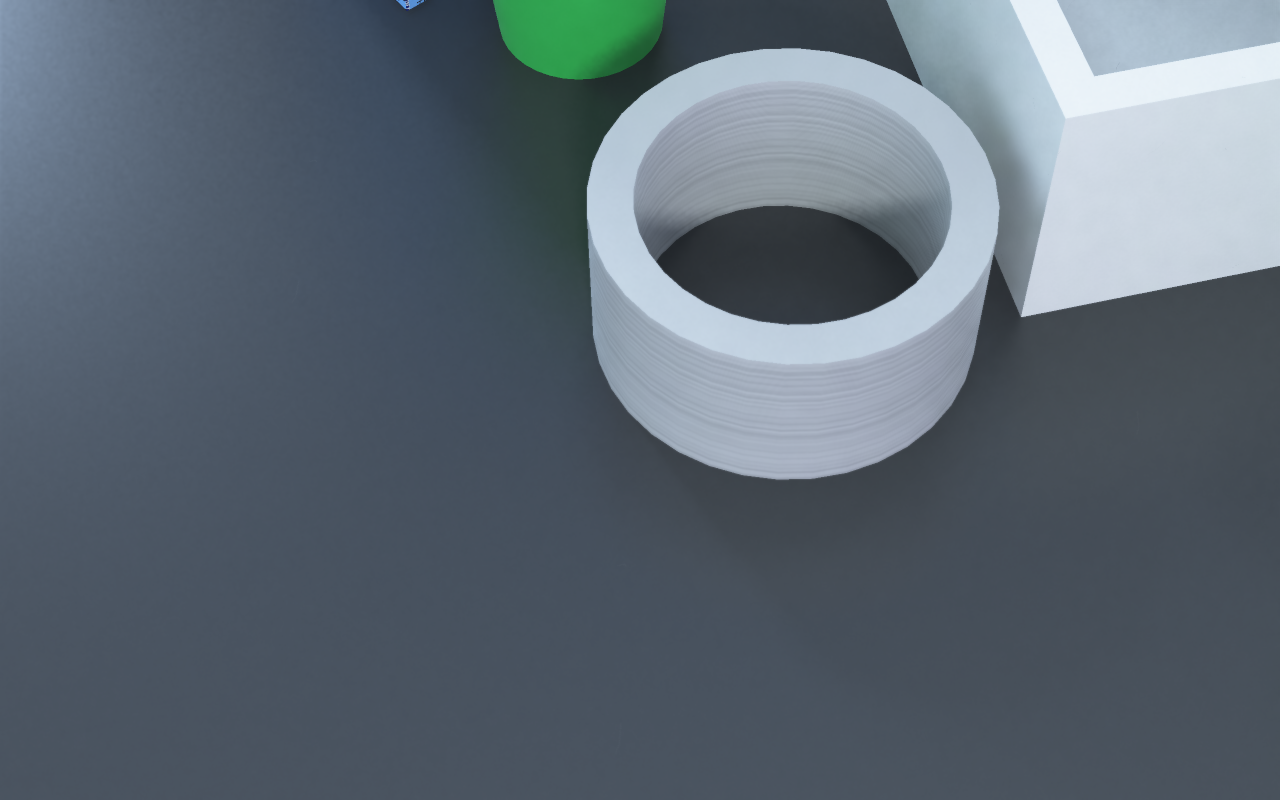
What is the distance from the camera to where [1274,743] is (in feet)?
1.550

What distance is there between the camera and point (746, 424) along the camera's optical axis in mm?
497

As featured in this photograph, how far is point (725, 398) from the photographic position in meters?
0.491

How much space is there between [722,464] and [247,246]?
0.470 ft

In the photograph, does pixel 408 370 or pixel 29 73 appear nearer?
pixel 408 370

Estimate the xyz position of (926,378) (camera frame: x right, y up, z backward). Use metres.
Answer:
(0.068, 0.005, -0.499)

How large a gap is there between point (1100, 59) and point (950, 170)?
106 millimetres

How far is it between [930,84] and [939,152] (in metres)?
0.076

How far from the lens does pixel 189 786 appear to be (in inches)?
18.50

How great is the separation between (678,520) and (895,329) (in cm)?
7.2

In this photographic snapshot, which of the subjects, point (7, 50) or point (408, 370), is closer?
point (408, 370)

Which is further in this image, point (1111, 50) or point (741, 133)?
point (1111, 50)

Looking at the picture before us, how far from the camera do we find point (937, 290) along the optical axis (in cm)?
48.6

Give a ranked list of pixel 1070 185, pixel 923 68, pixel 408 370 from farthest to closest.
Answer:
1. pixel 923 68
2. pixel 408 370
3. pixel 1070 185

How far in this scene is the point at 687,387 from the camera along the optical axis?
1.623 ft

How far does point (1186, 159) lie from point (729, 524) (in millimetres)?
140

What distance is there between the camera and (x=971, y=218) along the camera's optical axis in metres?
0.498

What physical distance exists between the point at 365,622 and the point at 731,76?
162 mm

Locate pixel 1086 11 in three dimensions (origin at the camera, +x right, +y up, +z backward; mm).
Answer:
(127, 111, -600)

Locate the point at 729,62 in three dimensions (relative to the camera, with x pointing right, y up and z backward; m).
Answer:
(0.022, 0.085, -0.528)

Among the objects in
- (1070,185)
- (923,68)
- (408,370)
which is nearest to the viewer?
(1070,185)

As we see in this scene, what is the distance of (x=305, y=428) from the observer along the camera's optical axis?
52.5cm

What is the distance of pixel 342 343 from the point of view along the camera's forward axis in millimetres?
540
